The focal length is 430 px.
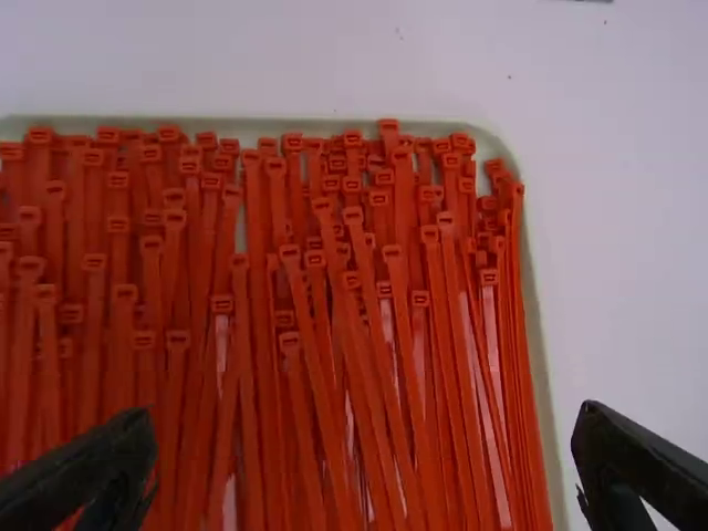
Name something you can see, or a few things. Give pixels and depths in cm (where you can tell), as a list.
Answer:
- orange cable ties (333, 331)
- pale tray (531, 331): 21.8 cm

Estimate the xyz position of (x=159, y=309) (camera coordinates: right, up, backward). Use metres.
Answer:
(-0.085, -0.017, -0.180)

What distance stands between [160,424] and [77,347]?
0.151 ft

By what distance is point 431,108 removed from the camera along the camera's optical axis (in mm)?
238

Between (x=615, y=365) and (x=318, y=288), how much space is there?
0.170 metres

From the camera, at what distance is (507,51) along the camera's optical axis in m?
0.255

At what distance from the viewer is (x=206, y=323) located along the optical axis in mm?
186

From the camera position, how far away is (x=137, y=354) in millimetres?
178

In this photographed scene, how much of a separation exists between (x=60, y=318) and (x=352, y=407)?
12.6 cm

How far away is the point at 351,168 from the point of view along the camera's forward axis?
0.209m

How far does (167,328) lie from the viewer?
0.598 ft

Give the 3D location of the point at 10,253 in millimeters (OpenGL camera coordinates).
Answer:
(-140, 6, -170)

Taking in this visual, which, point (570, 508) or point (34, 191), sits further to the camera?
point (570, 508)

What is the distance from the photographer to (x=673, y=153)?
268 mm

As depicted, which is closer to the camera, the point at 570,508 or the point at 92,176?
the point at 92,176

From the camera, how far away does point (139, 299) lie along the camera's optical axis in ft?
0.599

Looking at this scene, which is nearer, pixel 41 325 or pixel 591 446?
pixel 591 446

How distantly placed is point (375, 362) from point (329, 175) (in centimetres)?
9.1
